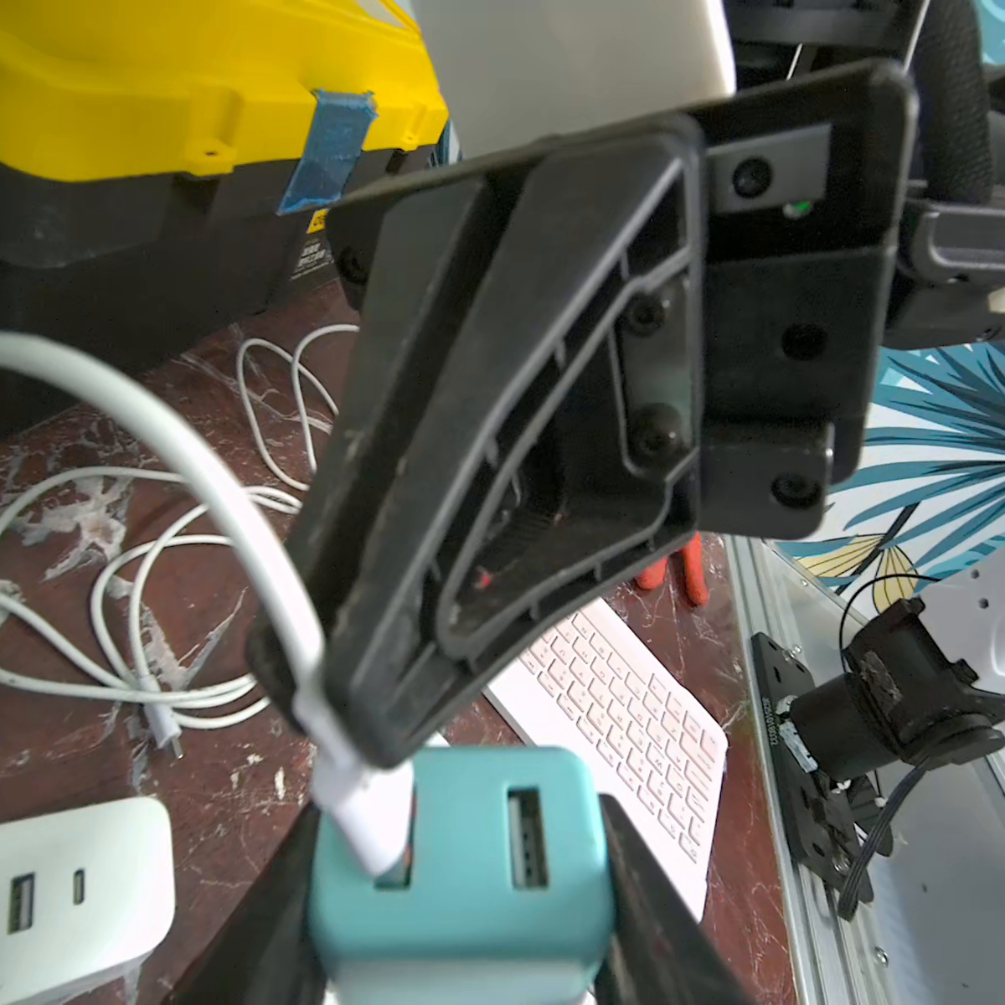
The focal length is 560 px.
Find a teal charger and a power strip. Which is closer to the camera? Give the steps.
Teal charger: at (491, 919), depth ~ 7.0 cm
Power strip: at (11, 912), depth ~ 14.8 cm
Comparison: 7.0 < 14.8
Closer to the camera: teal charger
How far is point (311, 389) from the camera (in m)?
0.388
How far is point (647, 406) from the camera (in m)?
0.092
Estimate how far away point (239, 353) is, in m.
0.341
